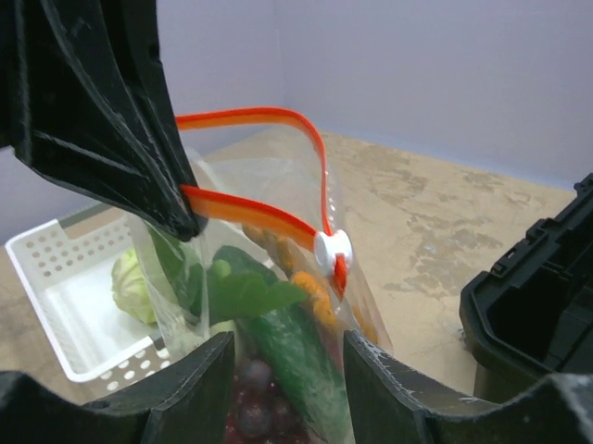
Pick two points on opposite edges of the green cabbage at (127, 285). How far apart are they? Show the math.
Actual size: about 7.0 cm
Opposite edges: (119, 257), (137, 319)
Apparent size = sqrt((137 - 119)^2 + (319 - 257)^2) = 65 px
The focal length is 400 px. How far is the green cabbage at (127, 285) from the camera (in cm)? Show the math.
Distance = focal length * actual size / apparent size = 400 * 7.0 / 65 = 43.1 cm
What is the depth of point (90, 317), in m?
0.479
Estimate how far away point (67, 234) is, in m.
0.529
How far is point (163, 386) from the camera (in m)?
0.083
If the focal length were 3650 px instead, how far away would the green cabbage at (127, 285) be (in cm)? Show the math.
Distance = focal length * actual size / apparent size = 3650 * 7.0 / 65 = 393.1 cm
